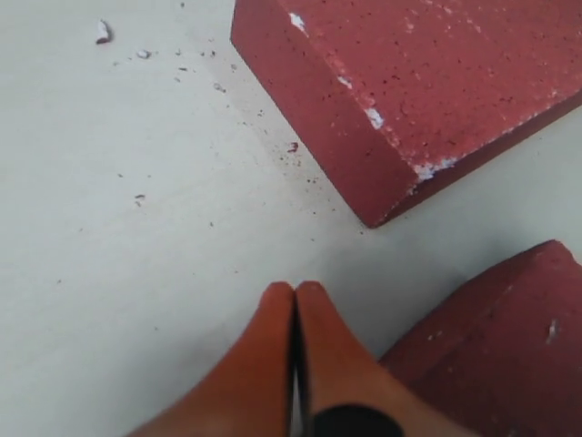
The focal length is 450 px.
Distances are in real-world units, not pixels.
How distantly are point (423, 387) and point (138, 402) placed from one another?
0.282 feet

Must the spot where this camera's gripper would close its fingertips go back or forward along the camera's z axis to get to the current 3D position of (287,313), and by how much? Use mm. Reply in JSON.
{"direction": "back", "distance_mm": 23}

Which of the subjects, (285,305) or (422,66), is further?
(422,66)

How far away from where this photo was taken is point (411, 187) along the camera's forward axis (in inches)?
6.05

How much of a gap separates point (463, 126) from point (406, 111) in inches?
0.87

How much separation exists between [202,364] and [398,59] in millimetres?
131

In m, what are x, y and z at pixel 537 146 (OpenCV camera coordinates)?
(0.131, -0.027, 0.238)

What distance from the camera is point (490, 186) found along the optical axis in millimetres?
218

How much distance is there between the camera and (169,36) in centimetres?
20.8

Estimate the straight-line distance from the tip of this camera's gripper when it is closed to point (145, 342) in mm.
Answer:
58

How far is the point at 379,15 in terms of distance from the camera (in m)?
0.180

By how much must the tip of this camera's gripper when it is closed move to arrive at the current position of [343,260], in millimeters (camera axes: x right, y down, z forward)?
(20, -7, 60)

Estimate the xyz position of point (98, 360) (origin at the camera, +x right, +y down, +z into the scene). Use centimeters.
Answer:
(-6.0, 5.1, 14.2)

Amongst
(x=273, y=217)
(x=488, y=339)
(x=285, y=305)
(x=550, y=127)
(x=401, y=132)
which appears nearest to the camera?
(x=285, y=305)

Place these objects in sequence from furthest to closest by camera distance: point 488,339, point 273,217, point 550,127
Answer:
1. point 550,127
2. point 273,217
3. point 488,339

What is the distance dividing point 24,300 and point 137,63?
0.108m

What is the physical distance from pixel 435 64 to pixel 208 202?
103 mm

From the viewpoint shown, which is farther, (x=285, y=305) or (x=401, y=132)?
(x=401, y=132)

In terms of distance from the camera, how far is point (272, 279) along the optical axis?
16.8 cm

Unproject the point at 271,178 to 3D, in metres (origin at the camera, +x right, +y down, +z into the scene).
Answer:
(-0.008, -0.008, 0.188)

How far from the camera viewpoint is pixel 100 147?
6.93 inches

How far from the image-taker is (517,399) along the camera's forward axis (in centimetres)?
11.6

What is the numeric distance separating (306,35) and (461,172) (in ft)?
0.287

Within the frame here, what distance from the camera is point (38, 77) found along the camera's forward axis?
183mm

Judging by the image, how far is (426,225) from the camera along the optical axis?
19.7 centimetres

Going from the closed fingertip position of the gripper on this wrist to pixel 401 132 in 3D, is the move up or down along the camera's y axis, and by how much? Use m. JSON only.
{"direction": "up", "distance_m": 0.054}
